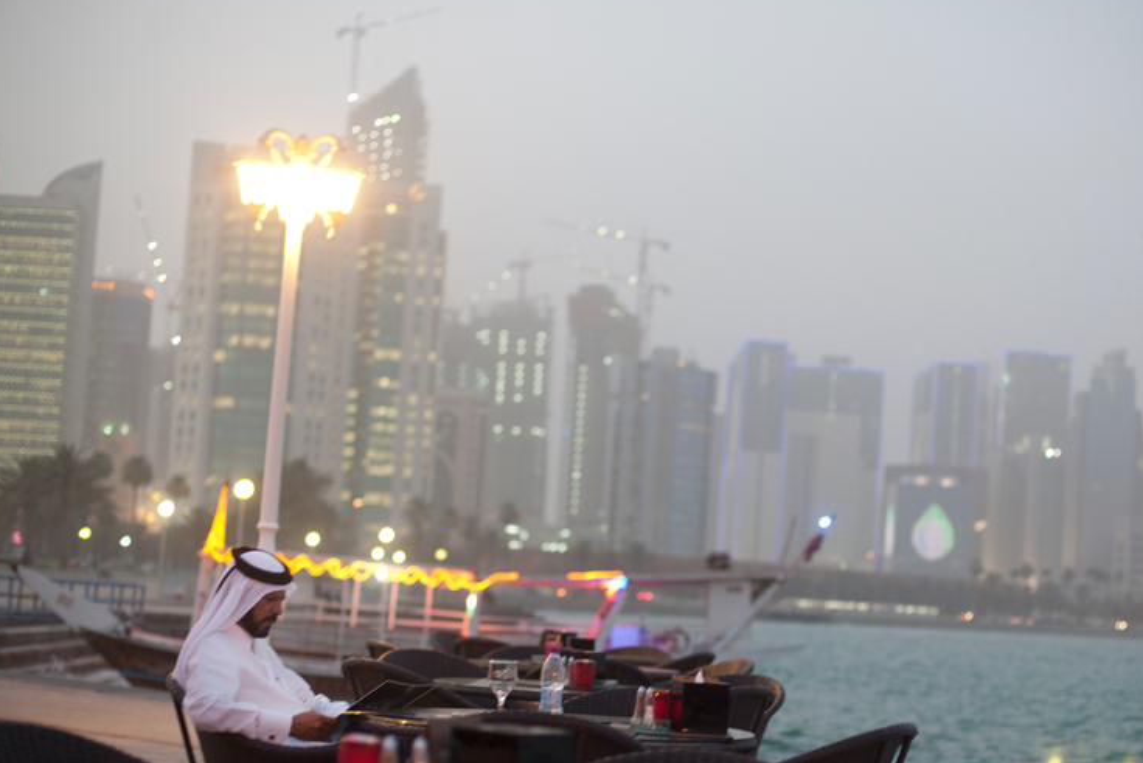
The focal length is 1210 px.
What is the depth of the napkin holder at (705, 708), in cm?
375.4
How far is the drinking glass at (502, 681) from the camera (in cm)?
408.2
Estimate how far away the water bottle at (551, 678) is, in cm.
427.0
